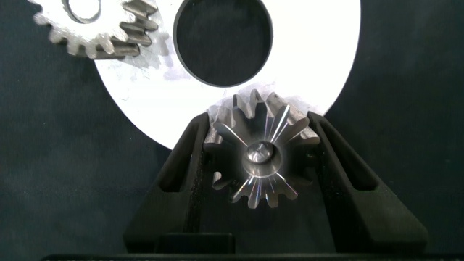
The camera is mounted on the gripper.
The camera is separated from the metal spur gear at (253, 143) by 3.8 in.
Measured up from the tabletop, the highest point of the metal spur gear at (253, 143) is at 1.7 in.
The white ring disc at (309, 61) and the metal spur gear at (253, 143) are 2.2 in apart.
